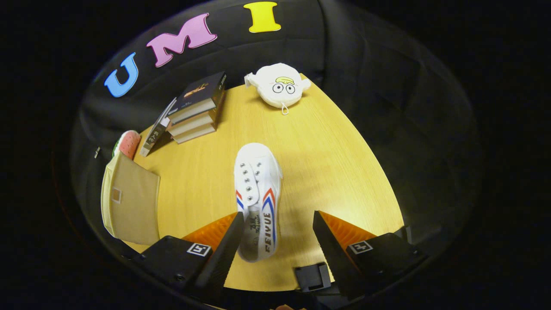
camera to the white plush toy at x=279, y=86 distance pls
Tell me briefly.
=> Looks like 0.343 meters.
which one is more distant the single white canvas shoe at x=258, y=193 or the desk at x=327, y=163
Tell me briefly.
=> I'd go with the desk.
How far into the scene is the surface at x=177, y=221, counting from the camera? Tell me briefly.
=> About 0.258 meters from the camera.
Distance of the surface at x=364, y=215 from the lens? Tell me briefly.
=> It's roughly 0.205 meters from the lens.
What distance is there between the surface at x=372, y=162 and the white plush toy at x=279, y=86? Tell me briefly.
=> Straight line: 0.326 meters.
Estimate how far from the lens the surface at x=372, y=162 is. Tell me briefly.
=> That's 0.259 meters.
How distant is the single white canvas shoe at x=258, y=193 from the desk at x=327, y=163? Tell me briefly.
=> approx 0.156 meters
